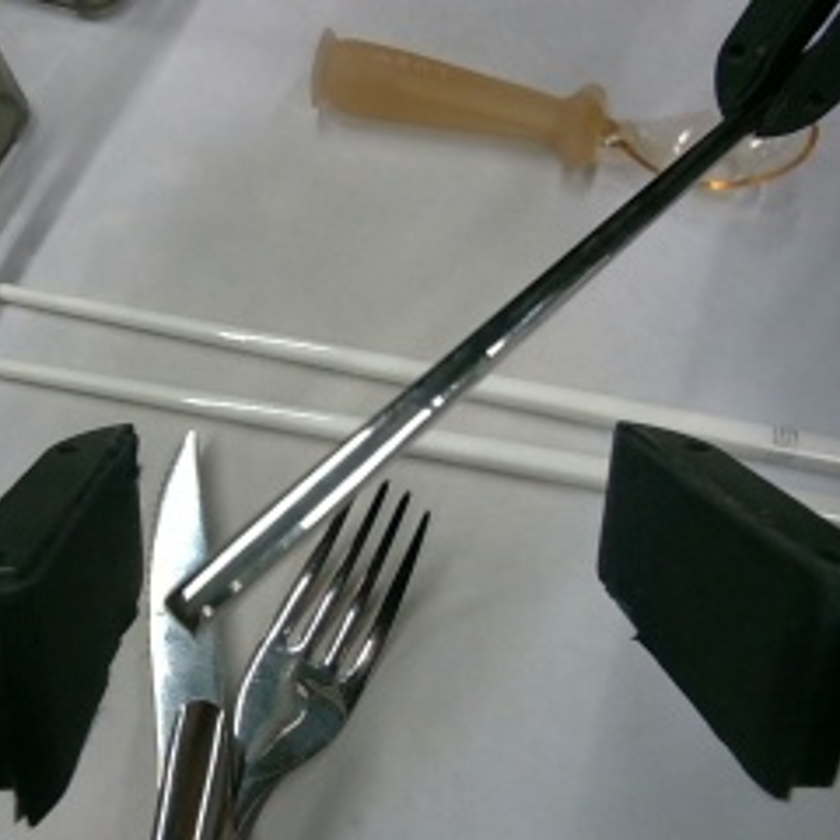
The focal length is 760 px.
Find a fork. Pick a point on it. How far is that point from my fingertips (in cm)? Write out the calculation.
Where the fingertips would meet: pixel (378, 471), depth ≈ 11.4 cm
Fork: pixel (313, 666), depth ≈ 16.2 cm
Ahead = object depth - fingertip depth = 16.2 - 11.4 = 4.8 cm
Right of the fingertips ≈ -1.0 cm
Down from the fingertips ≈ 4.5 cm
Straight-line distance = sqrt(ahead^2 + right^2 + down^2) = sqrt(4.8^2 + (-1.0)^2 + 4.5^2) = 6.7 cm
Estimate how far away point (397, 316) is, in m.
0.194
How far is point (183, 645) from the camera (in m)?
0.162
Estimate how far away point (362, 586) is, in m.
0.169
